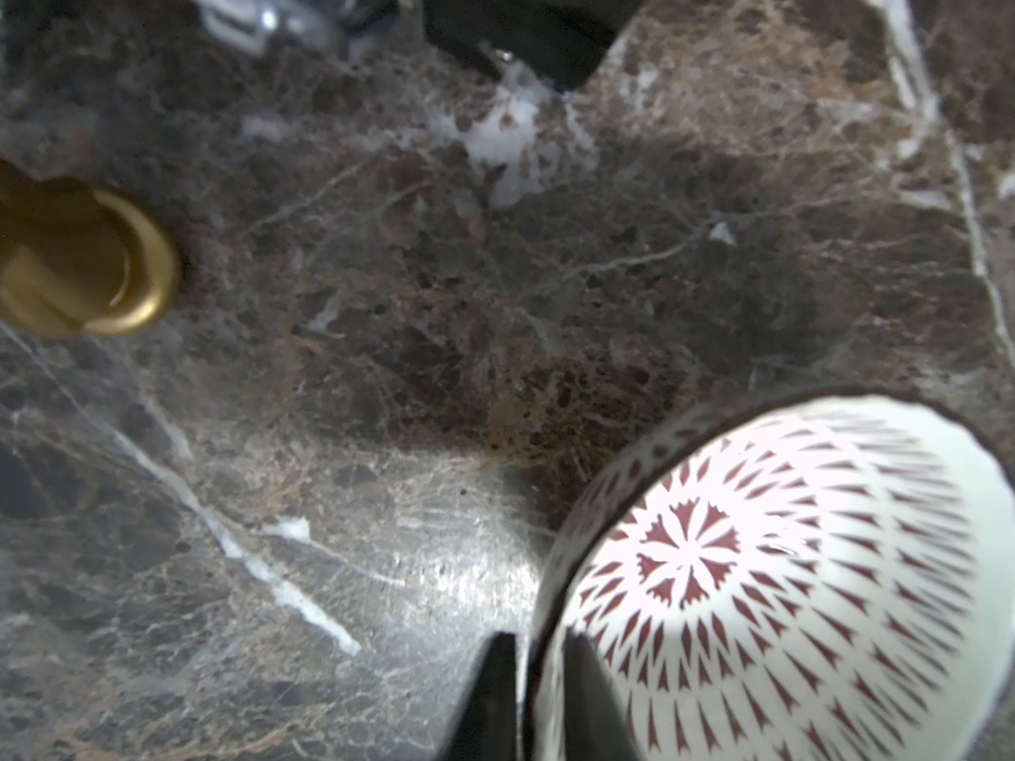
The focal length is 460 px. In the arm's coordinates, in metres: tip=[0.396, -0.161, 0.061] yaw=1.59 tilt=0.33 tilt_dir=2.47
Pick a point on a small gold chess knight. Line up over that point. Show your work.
Small gold chess knight: pixel (47, 252)
Where the gripper would land: (508, 542)
Offset right in the image ≈ -0.081 m
Offset up in the image ≈ 0.076 m
Image right, in the arm's axes = (cos(yaw), sin(yaw)) = (cos(1.59), sin(1.59)) = (-0.019, 1.000)
Image up, in the arm's axes = (-sin(yaw), cos(yaw)) = (-1.000, -0.019)
Move = offset right * image right + offset up * image up = -0.081 * (-0.019, 1.000) + 0.076 * (-1.000, -0.019) = (-0.074, -0.082) m
Goal = tip + move = (0.396, -0.161) + (-0.074, -0.082) = (0.322, -0.243) m
Distance to move = sqrt((-0.074)^2 + (-0.082)^2) = 0.110 m
Lined up before the move (within 0.02 m)? 0.110 >= 0.02, so no
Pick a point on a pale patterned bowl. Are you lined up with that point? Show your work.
Pale patterned bowl: pixel (792, 552)
Where the gripper would land: (508, 542)
Offset right in the image ≈ 0.081 m
Offset up in the image ≈ -0.002 m
Image right, in the arm's axes = (cos(yaw), sin(yaw)) = (cos(1.59), sin(1.59)) = (-0.019, 1.000)
Image up, in the arm's axes = (-sin(yaw), cos(yaw)) = (-1.000, -0.019)
Move = offset right * image right + offset up * image up = 0.081 * (-0.019, 1.000) + (-0.002) * (-1.000, -0.019) = (0.000, 0.081) m
Goal = tip + move = (0.396, -0.161) + (0.000, 0.081) = (0.396, -0.080) m
Distance to move = sqrt(0.000^2 + 0.081^2) = 0.081 m
Lined up (within 0.02 m)? 0.081 >= 0.02, so no
